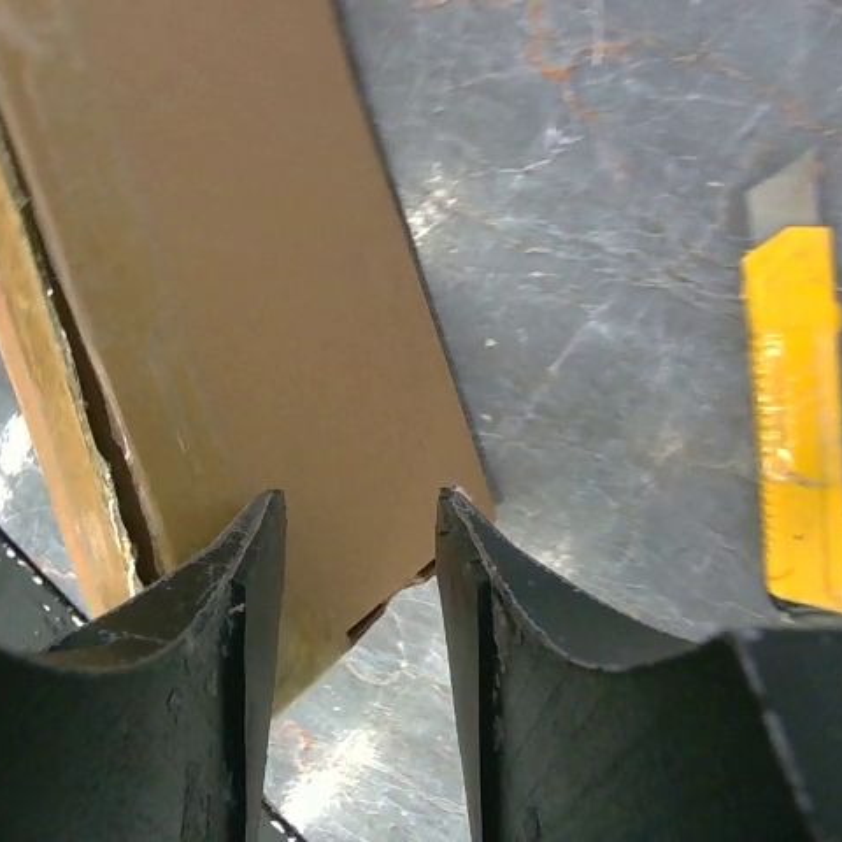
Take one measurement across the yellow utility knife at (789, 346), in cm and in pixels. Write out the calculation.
Physical span: about 13.2 cm
Opposite edges: (763, 182), (832, 613)
Apparent span = sqrt((832 - 763)^2 + (613 - 182)^2) = 436 px
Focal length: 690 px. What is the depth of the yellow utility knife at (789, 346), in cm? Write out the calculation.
Depth = focal length * physical span / apparent span = 690 * 13.2 / 436 = 20.9 cm
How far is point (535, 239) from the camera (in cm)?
22.5
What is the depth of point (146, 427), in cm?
14.3
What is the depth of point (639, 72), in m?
0.207
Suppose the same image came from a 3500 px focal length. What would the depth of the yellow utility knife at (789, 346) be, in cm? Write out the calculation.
Depth = focal length * physical span / apparent span = 3500 * 13.2 / 436 = 106.0 cm
